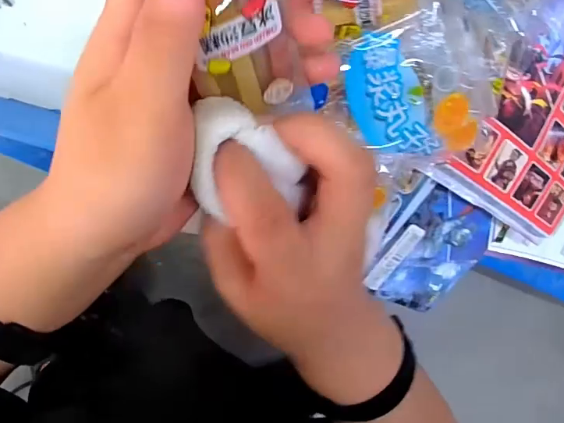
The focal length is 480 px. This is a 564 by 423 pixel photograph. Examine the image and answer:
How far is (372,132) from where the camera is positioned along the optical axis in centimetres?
23.7

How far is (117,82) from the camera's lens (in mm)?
134

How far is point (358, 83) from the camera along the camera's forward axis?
8.77 inches

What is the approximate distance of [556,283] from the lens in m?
0.53

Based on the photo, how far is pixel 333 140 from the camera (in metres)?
0.17

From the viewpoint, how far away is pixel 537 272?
0.51m

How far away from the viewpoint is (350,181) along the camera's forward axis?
0.17m

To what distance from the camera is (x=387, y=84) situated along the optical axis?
0.23 metres
